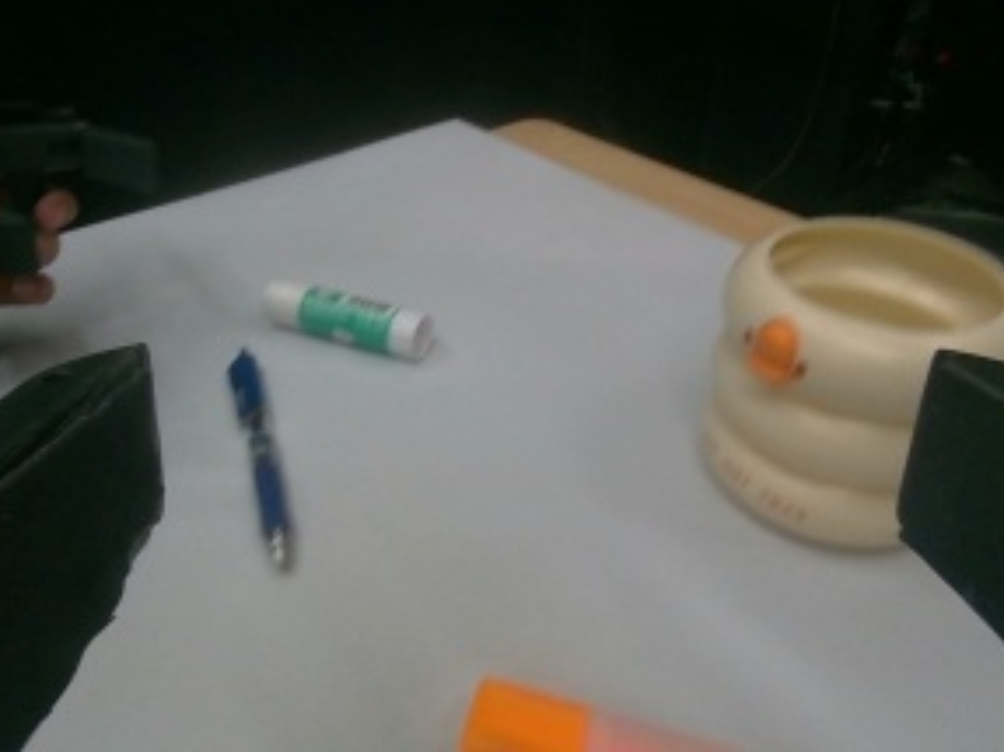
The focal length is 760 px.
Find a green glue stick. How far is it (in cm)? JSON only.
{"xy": [341, 316], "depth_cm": 40.5}
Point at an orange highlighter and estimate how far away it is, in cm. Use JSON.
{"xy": [519, 718], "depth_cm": 22.8}
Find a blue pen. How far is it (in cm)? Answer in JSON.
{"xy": [253, 410], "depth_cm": 36.3}
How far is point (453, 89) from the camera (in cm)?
140.6
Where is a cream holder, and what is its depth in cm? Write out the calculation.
Pixel: (855, 292)
Edge pixels: (744, 502), (939, 232)
Apparent size = √((939 − 744)² + (502 − 232)²) = 333 px
Actual size ≈ 12.9 cm
Depth = focal length × actual size ÷ apparent size = 760 × 12.9 ÷ 333 = 29.4 cm
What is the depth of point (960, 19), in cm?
173.2
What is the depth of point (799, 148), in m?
1.49
